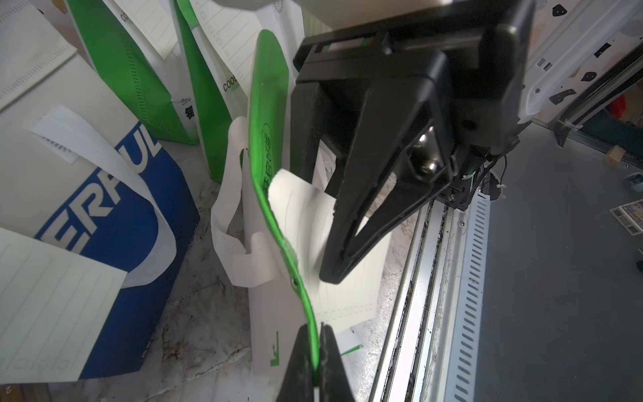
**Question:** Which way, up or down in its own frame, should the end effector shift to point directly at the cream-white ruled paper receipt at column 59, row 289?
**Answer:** down

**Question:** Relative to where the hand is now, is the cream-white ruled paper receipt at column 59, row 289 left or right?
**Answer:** left

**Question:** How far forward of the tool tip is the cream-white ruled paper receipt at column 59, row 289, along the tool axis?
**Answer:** about 4.6 centimetres

